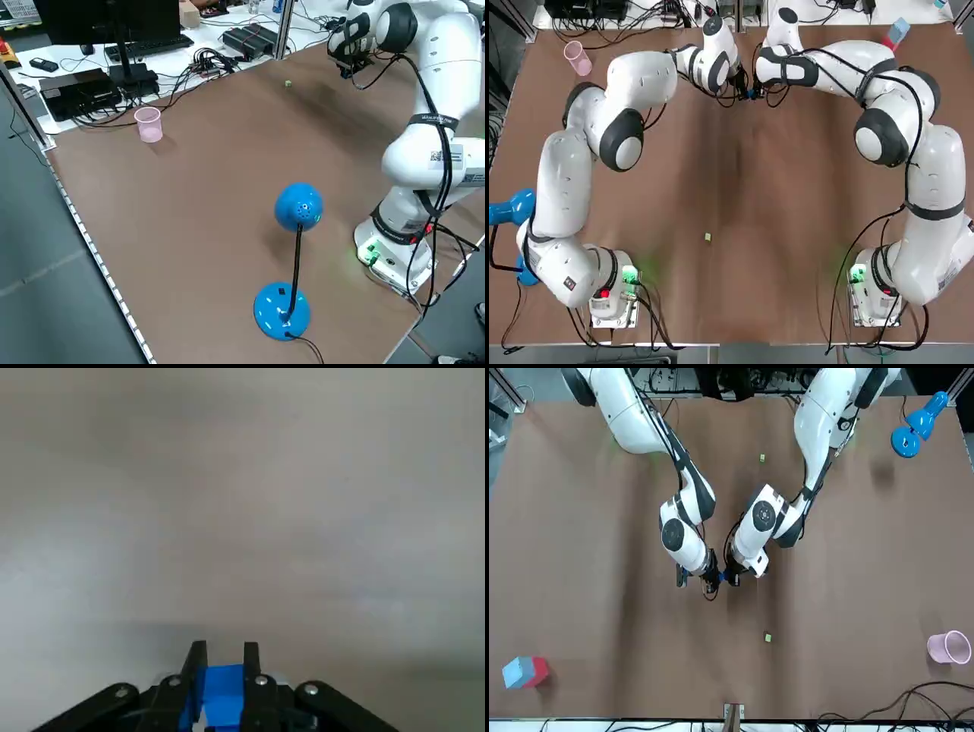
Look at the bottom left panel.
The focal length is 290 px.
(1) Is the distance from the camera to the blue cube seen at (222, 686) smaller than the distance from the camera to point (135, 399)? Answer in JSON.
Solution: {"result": true}
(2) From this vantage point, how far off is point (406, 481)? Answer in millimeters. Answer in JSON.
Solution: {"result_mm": 190}
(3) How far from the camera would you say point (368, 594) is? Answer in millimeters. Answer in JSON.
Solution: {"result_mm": 219}
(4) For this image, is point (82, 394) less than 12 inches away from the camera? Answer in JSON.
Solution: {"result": true}
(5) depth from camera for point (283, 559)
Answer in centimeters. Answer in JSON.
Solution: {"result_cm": 21.1}
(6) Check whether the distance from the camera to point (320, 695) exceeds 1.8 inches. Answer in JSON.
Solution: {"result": true}
